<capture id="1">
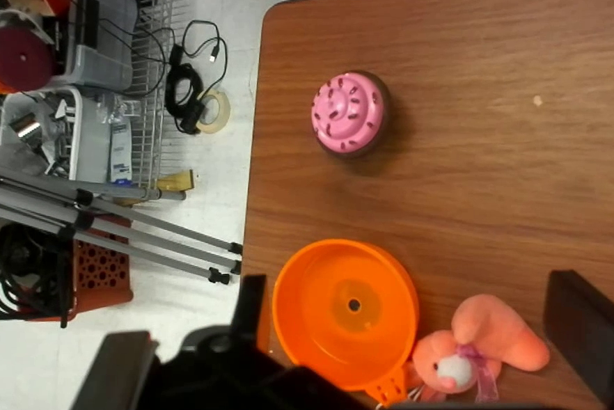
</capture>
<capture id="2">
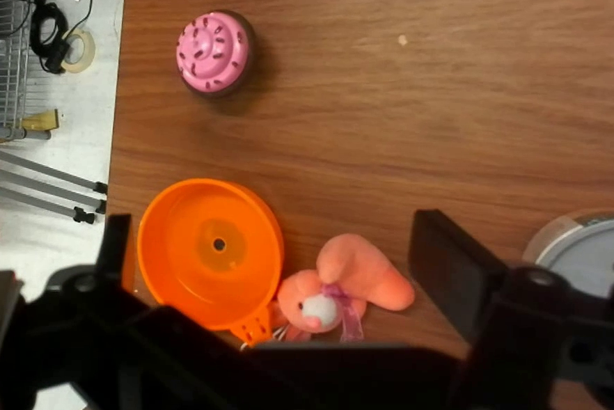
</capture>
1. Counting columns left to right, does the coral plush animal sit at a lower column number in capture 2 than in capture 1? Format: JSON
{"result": "yes"}
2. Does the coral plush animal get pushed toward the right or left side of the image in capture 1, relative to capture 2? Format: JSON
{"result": "right"}
